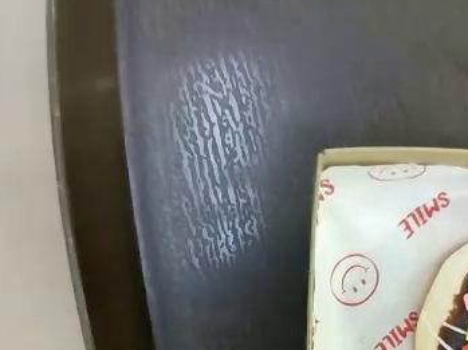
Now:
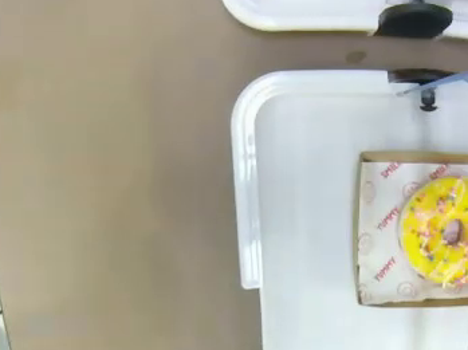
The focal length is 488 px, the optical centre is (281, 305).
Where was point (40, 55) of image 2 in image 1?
out of view
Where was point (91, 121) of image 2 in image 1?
out of view
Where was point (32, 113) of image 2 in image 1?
out of view
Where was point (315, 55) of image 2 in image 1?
[172, 188]
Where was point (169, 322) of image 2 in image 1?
out of view
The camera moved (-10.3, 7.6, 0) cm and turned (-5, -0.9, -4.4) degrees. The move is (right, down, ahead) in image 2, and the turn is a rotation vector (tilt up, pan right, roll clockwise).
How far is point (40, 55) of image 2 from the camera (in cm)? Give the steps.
In image 1: out of view, so can't triangulate
Estimated depth ≈ 36.6 cm
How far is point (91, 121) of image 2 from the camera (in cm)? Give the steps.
In image 1: out of view, so can't triangulate
Estimated depth ≈ 38.9 cm
